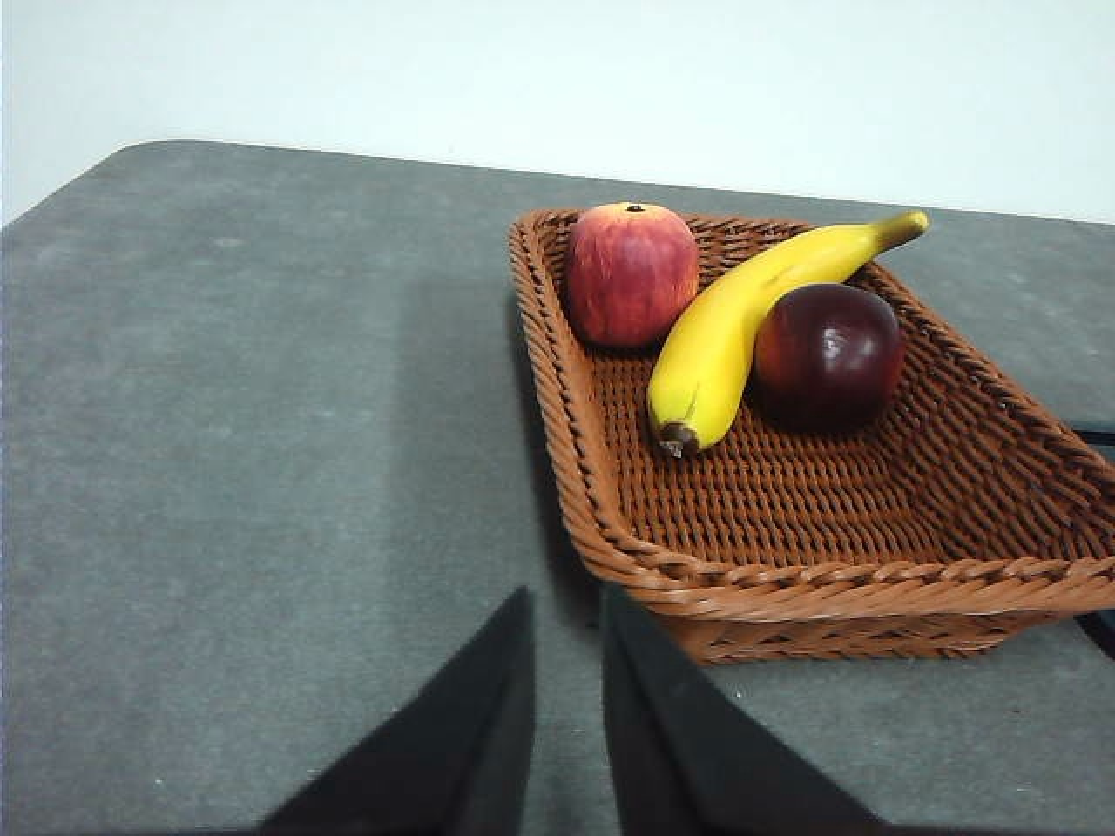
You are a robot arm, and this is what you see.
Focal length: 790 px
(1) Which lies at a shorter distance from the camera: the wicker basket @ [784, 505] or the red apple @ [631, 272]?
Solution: the wicker basket
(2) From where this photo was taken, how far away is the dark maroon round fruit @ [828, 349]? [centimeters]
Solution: 33.8 centimeters
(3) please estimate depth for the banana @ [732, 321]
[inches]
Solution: 14.5 inches
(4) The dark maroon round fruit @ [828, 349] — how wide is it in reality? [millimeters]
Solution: 62 millimeters
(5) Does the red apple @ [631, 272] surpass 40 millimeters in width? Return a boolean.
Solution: true
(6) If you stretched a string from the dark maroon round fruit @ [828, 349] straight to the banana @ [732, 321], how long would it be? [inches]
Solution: 1.9 inches
